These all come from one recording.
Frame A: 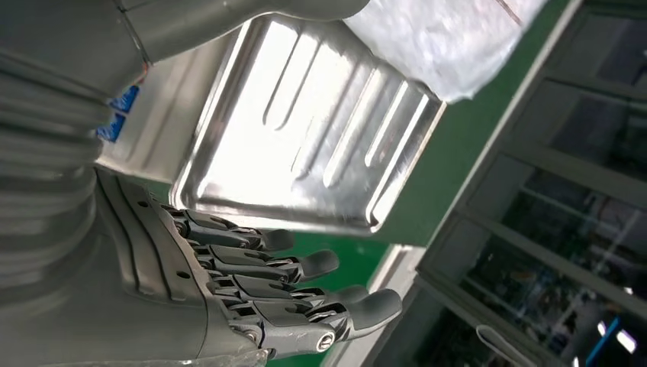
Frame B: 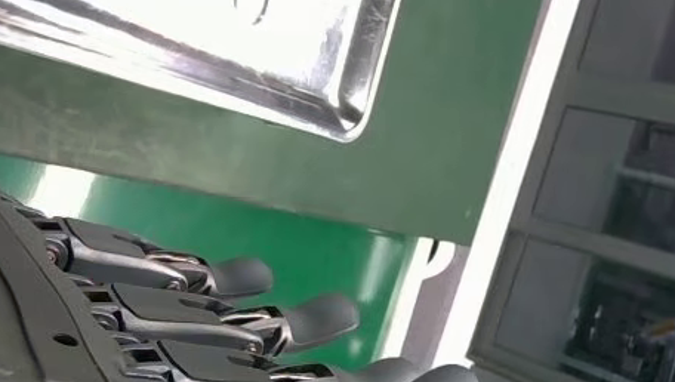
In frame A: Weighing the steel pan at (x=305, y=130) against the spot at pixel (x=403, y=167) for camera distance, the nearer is the steel pan at (x=305, y=130).
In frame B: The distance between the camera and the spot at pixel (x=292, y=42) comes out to 0.293 m.
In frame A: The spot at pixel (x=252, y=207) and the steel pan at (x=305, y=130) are 0.068 m apart.
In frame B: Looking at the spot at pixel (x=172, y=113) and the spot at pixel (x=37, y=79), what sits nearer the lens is the spot at pixel (x=37, y=79).
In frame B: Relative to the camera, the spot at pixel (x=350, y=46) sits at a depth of 0.322 m.
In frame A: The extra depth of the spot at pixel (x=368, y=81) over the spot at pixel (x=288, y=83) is 0.039 m.
